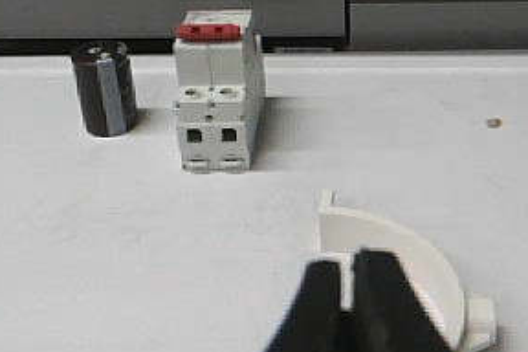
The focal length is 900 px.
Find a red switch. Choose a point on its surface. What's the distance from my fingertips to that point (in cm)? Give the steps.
Where the fingertips would meet: at (372, 327), depth ≈ 11.7 cm
Red switch: at (219, 94), depth ≈ 44.9 cm
Ahead = object depth - fingertip depth = 44.9 - 11.7 = 33.2 cm
Right of the fingertips ≈ -6.8 cm
Down from the fingertips ≈ -2.5 cm
Distance = sqrt(ahead^2 + right^2 + down^2) = sqrt(33.2^2 + (-6.8)^2 + (-2.5)^2) = 34.0 cm
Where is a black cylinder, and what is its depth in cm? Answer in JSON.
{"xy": [105, 87], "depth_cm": 48.3}
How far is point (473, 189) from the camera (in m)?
0.45
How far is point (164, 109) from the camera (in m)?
0.52
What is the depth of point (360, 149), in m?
0.48
